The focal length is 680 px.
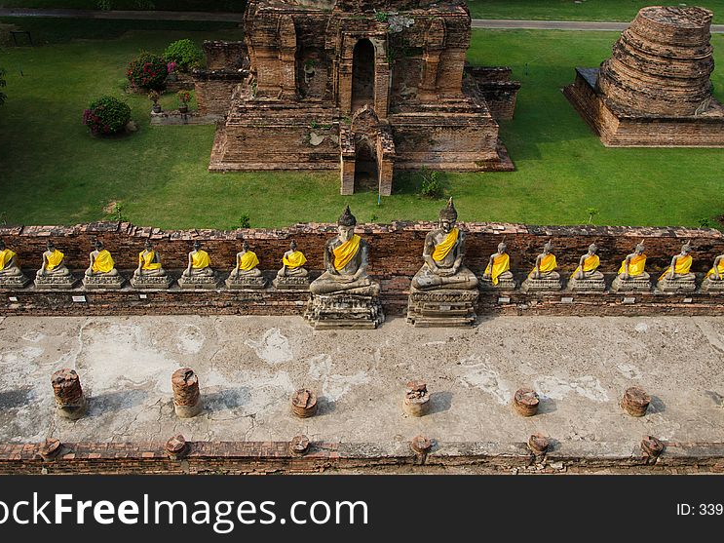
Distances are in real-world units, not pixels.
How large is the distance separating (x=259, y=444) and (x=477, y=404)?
4.07 m

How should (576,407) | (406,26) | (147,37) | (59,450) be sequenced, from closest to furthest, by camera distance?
(59,450) < (576,407) < (406,26) < (147,37)

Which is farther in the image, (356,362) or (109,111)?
(109,111)

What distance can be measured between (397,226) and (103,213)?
30.9ft

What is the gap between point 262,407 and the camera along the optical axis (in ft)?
39.8

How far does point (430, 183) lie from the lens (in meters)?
20.1

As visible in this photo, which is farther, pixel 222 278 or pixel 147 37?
pixel 147 37

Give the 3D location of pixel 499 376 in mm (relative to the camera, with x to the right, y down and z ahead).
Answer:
(2618, 2006, 12920)

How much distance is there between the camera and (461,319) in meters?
13.9

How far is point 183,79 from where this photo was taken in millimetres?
25982

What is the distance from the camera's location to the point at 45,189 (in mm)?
20015

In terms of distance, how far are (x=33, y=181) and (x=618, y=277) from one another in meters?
16.7

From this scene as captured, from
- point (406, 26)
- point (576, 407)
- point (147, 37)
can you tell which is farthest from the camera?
point (147, 37)

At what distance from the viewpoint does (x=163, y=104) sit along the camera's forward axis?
25104 mm

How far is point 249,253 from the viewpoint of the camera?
13668 millimetres

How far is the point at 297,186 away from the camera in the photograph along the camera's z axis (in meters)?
20.5

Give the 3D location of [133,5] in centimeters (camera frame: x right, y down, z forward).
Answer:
(-1153, -1345, 3419)

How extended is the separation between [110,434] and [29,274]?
14.8ft

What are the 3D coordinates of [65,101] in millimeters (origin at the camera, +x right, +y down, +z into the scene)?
(-10955, -6269, 24992)

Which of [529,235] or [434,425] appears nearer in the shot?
[434,425]

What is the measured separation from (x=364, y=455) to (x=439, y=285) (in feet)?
13.8

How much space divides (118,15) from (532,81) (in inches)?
806

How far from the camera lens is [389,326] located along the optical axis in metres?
14.0
